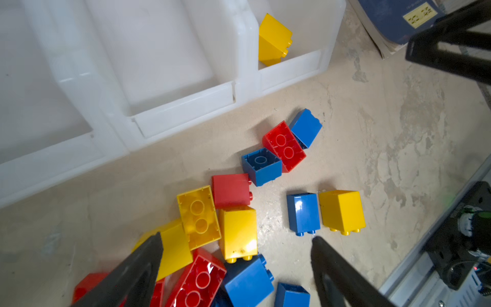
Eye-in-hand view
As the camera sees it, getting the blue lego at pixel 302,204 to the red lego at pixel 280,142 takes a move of 0.025m to the left, 0.067m up and 0.005m forward.
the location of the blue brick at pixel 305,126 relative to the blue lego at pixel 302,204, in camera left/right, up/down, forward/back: 0.011m to the right, 0.087m up and 0.018m forward
